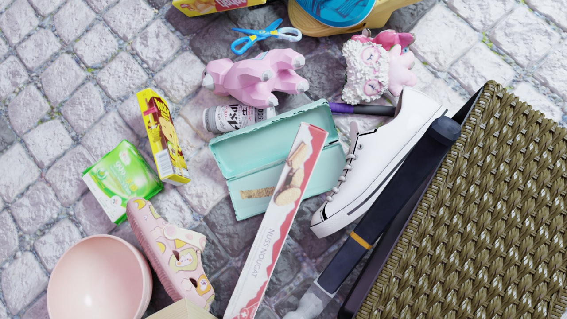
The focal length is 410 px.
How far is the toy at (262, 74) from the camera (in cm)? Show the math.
Endpoints: (202, 82), (305, 63)
Real size ≈ 15.9 cm
Size in the image = √((305 − 202)² + (82 − 63)²) = 105 px
Distance = focal length × real size / size in the image = 410 × 15.9 / 105 = 62.1 cm
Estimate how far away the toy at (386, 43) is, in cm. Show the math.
Endpoints: (352, 35), (407, 51)
Real size ≈ 8.5 cm
Size in the image = √((407 − 352)² + (51 − 35)²) = 57 px
Distance = focal length × real size / size in the image = 410 × 8.5 / 57 = 61.1 cm
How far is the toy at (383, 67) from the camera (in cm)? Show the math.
Endpoints: (346, 79), (417, 79)
Real size ≈ 10.2 cm
Size in the image = 417 − 346 = 71 px
Distance = focal length × real size / size in the image = 410 × 10.2 / 71 = 58.9 cm
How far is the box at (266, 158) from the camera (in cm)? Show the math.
Endpoints: (224, 177), (338, 136)
Real size ≈ 18.1 cm
Size in the image = √((338 − 224)² + (177 − 136)²) = 121 px
Distance = focal length × real size / size in the image = 410 × 18.1 / 121 = 61.3 cm
